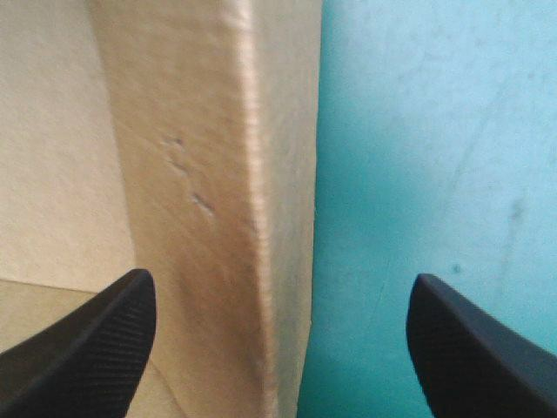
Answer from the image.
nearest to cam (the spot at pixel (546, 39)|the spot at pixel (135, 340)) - the spot at pixel (135, 340)
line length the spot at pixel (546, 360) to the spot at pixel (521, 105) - 0.15 m
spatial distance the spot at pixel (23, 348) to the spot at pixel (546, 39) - 0.21 m
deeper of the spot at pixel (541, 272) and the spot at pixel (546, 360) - the spot at pixel (541, 272)
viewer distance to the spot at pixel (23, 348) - 0.08 m
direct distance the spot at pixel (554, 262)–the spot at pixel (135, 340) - 0.19 m
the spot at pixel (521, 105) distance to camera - 0.19 m
